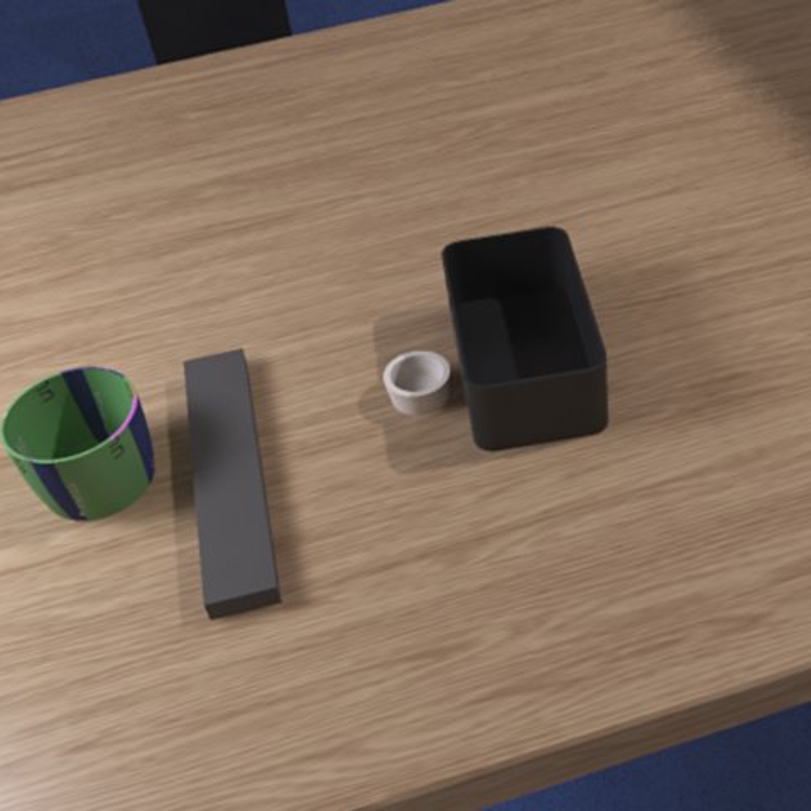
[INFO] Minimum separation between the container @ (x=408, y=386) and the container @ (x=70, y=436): 11.9 cm
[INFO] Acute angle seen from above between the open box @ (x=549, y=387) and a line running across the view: 85°
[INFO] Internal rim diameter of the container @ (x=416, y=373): 2.8 cm
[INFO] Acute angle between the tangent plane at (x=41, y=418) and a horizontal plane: 86°
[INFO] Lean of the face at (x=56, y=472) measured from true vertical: 1°
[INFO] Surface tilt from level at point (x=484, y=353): 0°
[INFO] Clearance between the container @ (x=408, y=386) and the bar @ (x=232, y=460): 6.9 cm
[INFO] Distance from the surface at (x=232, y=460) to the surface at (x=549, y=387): 16.1 cm
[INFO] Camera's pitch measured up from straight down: 47°
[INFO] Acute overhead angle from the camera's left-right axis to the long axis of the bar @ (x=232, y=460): 79°
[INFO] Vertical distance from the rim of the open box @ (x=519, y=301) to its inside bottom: 4.2 cm
